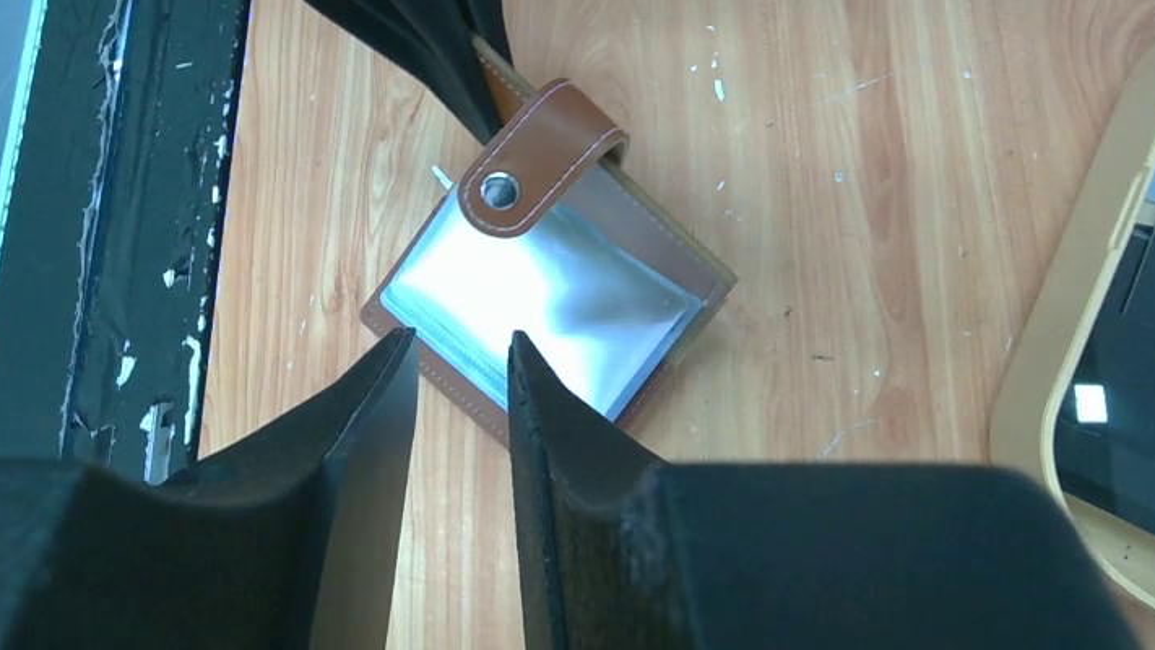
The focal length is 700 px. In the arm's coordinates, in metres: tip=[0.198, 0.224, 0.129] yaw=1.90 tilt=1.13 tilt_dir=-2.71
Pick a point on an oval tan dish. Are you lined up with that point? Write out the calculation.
Oval tan dish: pixel (1137, 559)
Going straight down, the gripper lands at: (536, 386)
Gap right in the image ≈ 0.177 m
Gap up in the image ≈ -0.052 m
Image right, in the arm's axes = (cos(yaw), sin(yaw)) = (cos(1.90), sin(1.90)) = (-0.323, 0.946)
Image up, in the arm's axes = (-sin(yaw), cos(yaw)) = (-0.946, -0.323)
Move = gap right · image right + gap up · image up = 0.177 · (-0.323, 0.946) + (-0.052) · (-0.946, -0.323) = (-0.008, 0.184) m
Goal = tip + move = (0.198, 0.224) + (-0.008, 0.184) = (0.190, 0.408) m
Distance to move = √((-0.008)² + 0.184²) = 0.184 m
Lined up (within 0.02 m)? 0.184 ≥ 0.02, so no
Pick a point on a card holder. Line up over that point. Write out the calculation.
Card holder: pixel (549, 255)
Going straight down, the gripper lands at: (536, 386)
Gap right in the image ≈ 0.010 m
Gap up in the image ≈ 0.042 m
Image right, in the arm's axes = (cos(yaw), sin(yaw)) = (cos(1.90), sin(1.90)) = (-0.323, 0.946)
Image up, in the arm's axes = (-sin(yaw), cos(yaw)) = (-0.946, -0.323)
Move = gap right · image right + gap up · image up = 0.010 · (-0.323, 0.946) + 0.042 · (-0.946, -0.323) = (-0.043, -0.004) m
Goal = tip + move = (0.198, 0.224) + (-0.043, -0.004) = (0.155, 0.220) m
Distance to move = √((-0.043)² + (-0.004)²) = 0.043 m
Lined up to begin with (within 0.02 m)? 0.043 ≥ 0.02, so no
